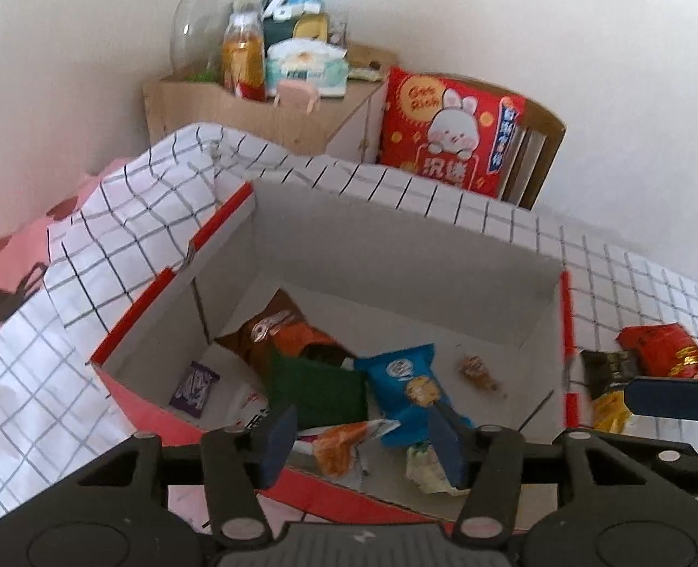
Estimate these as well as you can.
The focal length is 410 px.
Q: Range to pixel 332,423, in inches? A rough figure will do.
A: Its depth is about 10 in.
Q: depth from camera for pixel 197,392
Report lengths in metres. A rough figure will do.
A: About 0.30 m from the camera.
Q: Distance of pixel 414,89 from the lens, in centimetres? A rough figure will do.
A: That's 91 cm.
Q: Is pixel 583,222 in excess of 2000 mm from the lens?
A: No
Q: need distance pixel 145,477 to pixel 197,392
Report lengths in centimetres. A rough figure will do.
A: About 24 cm, straight-line.
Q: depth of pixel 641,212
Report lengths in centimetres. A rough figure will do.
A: Maybe 102 cm.
